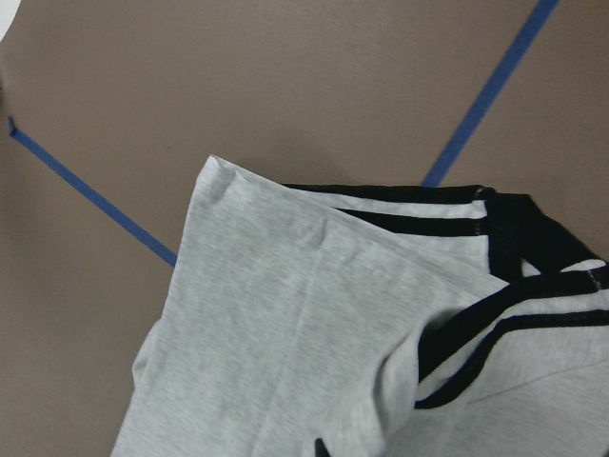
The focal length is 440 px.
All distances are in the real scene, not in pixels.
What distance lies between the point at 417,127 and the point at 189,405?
26.8 centimetres

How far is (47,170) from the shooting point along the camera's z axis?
1.294 ft

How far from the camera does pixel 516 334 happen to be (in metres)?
0.243

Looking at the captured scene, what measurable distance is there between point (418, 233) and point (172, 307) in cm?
19.8

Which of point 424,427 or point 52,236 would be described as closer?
point 424,427

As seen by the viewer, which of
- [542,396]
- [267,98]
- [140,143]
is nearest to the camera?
[542,396]

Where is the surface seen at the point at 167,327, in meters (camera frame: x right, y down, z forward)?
(-0.109, 0.079, 0.349)

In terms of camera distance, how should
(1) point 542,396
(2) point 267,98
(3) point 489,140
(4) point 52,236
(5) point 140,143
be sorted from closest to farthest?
(1) point 542,396 < (3) point 489,140 < (2) point 267,98 < (5) point 140,143 < (4) point 52,236

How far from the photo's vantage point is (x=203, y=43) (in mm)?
335

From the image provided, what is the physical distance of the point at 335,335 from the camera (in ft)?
0.993

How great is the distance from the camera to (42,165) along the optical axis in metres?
0.397

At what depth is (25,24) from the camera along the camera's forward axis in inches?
15.74

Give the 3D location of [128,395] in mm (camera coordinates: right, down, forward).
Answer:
(-147, 141, 367)

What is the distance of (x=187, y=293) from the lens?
1.127 feet

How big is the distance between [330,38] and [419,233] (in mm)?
146

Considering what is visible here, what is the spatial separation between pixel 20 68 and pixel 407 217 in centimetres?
37.6

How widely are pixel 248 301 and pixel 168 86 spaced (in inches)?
7.08

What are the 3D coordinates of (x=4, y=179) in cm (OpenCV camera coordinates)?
(-28.4, -4.5, 41.3)

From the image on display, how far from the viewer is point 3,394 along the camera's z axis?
0.420 m

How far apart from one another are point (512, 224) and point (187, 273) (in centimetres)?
23.1

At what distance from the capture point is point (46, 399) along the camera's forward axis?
0.401 metres

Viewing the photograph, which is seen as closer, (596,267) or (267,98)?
(596,267)

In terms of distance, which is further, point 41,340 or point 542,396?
point 41,340
